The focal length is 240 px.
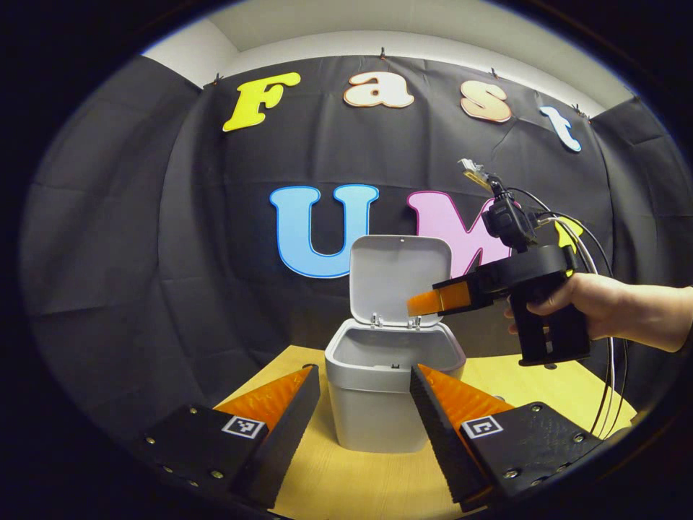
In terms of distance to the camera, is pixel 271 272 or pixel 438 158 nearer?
pixel 438 158

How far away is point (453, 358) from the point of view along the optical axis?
307 millimetres

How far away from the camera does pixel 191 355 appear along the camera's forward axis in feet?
2.294

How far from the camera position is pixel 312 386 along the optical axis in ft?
0.440

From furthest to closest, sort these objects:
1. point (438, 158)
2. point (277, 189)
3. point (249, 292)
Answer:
1. point (249, 292)
2. point (277, 189)
3. point (438, 158)

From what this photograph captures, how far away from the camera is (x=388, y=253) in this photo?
1.406ft

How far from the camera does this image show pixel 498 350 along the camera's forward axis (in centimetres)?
65.1

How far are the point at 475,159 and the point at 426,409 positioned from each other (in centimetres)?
74.9

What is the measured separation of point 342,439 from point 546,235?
2.803 ft

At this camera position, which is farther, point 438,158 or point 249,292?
point 249,292

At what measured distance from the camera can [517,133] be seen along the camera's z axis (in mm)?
513

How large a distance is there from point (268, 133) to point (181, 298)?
0.731m

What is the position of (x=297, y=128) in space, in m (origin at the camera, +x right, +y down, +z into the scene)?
(-0.174, -0.507, 0.655)

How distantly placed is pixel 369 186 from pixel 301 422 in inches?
26.01

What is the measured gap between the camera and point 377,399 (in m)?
0.270

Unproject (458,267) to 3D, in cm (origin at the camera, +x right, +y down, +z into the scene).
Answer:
(33.0, 2.4, 62.3)

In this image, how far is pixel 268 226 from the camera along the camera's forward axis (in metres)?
0.717

